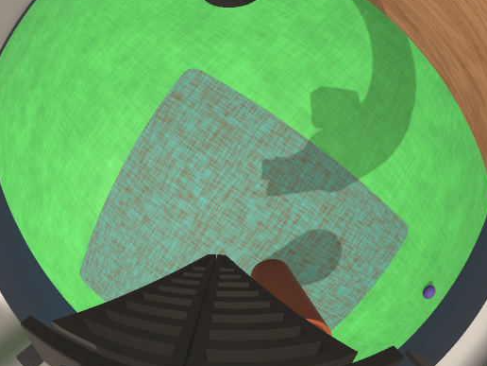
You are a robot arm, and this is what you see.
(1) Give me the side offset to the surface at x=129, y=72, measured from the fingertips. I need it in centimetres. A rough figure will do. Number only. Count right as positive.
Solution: -13
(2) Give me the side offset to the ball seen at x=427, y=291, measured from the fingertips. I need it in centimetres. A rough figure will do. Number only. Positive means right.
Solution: 34
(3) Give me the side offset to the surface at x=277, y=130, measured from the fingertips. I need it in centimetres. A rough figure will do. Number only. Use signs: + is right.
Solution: 6
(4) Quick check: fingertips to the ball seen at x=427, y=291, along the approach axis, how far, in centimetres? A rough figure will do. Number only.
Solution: 7
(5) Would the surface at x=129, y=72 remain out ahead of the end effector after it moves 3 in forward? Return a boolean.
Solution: true
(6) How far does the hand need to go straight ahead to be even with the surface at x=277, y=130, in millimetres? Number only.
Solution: 102
